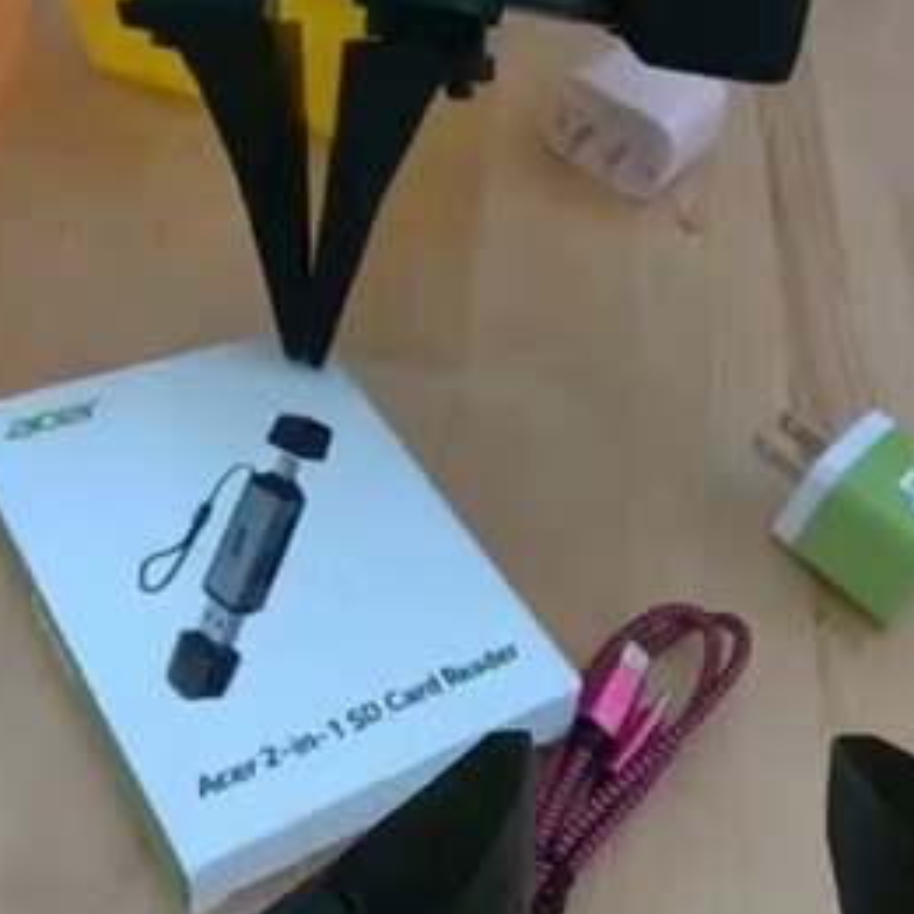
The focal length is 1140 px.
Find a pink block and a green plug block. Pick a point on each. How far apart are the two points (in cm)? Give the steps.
Pink block: at (639, 117), depth ≈ 34.2 cm
Green plug block: at (887, 534), depth ≈ 26.5 cm
Gap across the image ≈ 13.9 cm
Depth gap = 34.2 - 26.5 = 7.7 cm
Distance = √(gap across the image² + depth gap²) = √(13.9² + 7.7²) = 15.9 cm
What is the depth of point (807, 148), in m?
0.402
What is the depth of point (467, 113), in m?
0.365
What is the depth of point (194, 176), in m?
0.316
